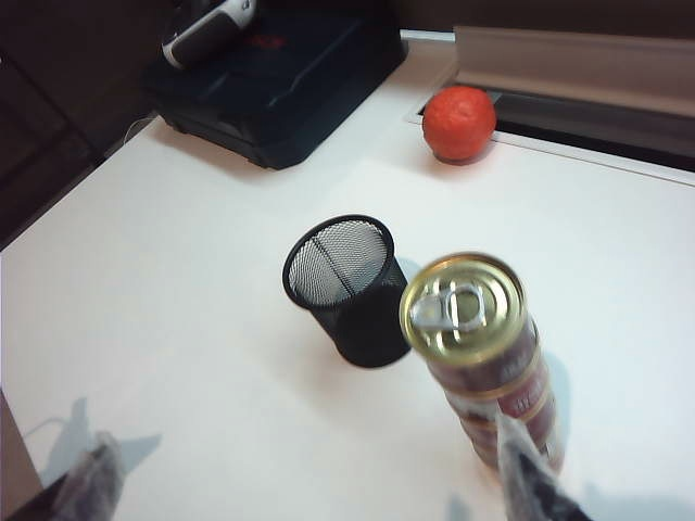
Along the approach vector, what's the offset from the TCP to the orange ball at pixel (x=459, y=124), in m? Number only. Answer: 0.423
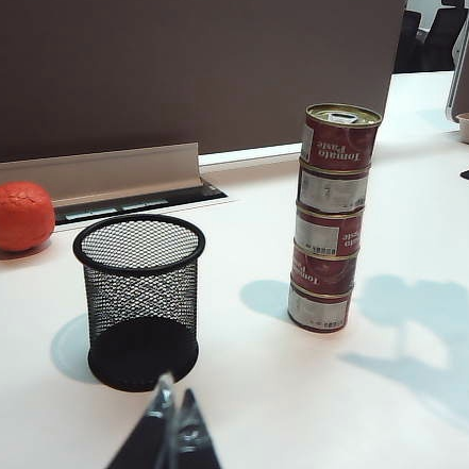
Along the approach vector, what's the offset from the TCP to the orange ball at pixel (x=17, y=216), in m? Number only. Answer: 0.355
